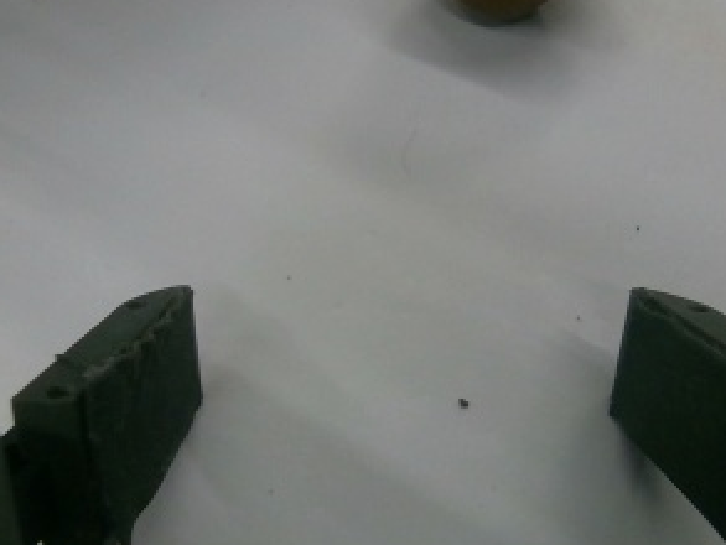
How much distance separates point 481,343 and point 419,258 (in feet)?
0.075

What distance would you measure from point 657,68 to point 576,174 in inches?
1.87

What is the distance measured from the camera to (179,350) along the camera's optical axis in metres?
0.082

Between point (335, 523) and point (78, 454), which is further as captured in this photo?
point (335, 523)

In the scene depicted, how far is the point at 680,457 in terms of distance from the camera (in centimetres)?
7.4

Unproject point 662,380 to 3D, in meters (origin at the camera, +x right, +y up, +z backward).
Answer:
(0.043, -0.016, -0.077)

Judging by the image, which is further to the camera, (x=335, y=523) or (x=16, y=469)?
(x=335, y=523)

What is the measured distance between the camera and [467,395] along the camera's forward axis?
0.105 m

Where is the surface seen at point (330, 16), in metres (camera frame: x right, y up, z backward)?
(-0.009, 0.075, -0.158)

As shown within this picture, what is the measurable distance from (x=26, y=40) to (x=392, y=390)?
0.143 metres

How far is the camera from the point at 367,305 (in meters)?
0.114

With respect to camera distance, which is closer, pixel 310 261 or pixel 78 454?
pixel 78 454

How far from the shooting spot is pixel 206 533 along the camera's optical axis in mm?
93

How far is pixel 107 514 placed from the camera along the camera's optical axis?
63 mm

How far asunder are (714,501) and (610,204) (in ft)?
0.245

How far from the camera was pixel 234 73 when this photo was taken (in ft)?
0.480

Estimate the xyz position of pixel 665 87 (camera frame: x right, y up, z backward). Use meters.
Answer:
(0.081, 0.050, -0.146)

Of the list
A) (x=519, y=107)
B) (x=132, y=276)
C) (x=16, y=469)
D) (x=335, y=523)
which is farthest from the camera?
(x=519, y=107)

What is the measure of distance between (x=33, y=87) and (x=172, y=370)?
0.357 ft

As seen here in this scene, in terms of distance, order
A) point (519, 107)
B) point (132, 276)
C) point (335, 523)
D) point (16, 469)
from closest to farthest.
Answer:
point (16, 469)
point (335, 523)
point (132, 276)
point (519, 107)

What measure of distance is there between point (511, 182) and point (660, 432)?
6.9 cm

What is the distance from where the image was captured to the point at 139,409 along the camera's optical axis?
0.231ft

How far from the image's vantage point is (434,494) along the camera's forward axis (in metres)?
0.096
